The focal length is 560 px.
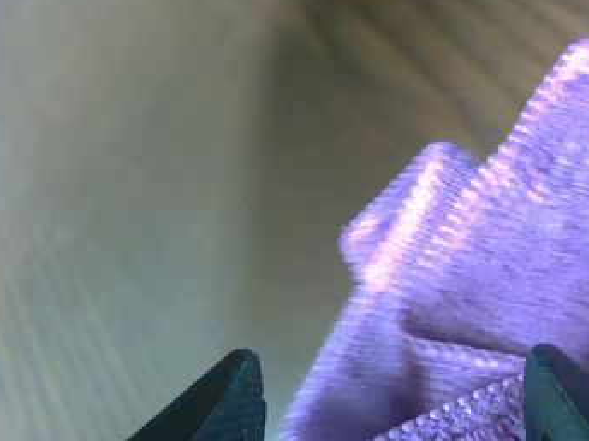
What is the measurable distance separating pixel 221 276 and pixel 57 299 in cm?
7.9

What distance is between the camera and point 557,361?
0.08 m

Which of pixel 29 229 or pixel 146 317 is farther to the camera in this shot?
pixel 29 229

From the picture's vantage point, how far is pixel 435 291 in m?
0.15

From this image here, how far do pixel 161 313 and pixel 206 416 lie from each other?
0.467ft

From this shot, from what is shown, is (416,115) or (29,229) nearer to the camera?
(416,115)

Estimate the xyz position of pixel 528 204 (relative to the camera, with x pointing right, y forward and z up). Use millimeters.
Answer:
(63, 142, 4)

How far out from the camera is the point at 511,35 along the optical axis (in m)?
0.17

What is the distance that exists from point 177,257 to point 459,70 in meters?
0.12

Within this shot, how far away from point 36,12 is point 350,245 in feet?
0.77

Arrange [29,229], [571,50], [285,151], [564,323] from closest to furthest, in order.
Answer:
1. [564,323]
2. [571,50]
3. [285,151]
4. [29,229]

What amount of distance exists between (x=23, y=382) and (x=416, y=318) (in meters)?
0.17

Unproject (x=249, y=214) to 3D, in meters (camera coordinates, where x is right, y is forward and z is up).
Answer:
(-0.015, 0.203, 0.002)

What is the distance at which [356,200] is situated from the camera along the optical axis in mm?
183

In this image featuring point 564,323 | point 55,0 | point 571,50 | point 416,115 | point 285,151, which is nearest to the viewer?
point 564,323

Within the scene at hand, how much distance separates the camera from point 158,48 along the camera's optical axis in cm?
25.4

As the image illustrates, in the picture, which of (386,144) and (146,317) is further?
(146,317)

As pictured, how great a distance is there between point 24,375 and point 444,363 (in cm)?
17.1

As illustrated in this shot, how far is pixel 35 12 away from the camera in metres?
0.31

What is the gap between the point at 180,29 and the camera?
250 millimetres

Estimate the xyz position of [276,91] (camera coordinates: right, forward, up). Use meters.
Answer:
(-0.006, 0.213, 0.049)

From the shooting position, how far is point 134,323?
8.49 inches

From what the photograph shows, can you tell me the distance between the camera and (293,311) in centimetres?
18.4
